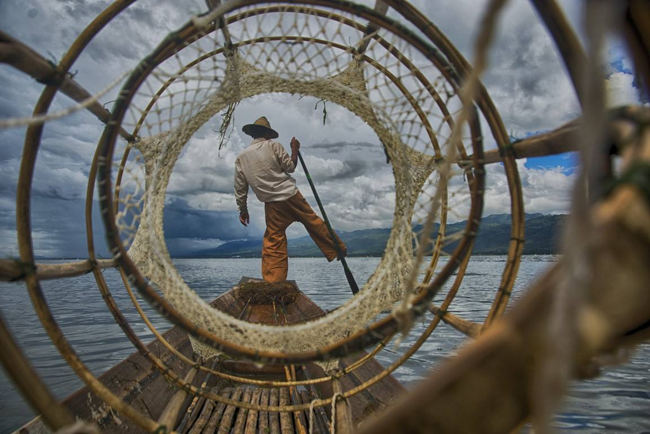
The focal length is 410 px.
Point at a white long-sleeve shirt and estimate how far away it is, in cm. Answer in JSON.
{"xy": [264, 173], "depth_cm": 393.1}
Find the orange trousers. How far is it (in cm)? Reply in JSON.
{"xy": [279, 235], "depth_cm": 423.4}
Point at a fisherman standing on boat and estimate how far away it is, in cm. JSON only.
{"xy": [276, 198], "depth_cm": 403.7}
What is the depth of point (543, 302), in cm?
100.4
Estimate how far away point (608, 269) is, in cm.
100.0
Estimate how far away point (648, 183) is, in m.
0.99
